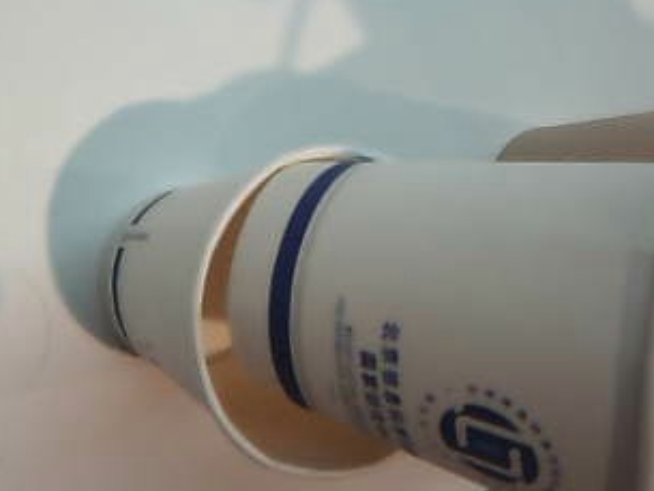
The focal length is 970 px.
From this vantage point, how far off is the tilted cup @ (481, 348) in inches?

roughly 6.3 inches

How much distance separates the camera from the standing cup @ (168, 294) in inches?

roughly 8.8 inches

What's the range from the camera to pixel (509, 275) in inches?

roughly 6.3 inches

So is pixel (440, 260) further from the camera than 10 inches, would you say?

nope

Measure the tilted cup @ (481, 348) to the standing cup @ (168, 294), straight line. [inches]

roughly 3.5 inches

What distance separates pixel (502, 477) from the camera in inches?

roughly 6.6 inches

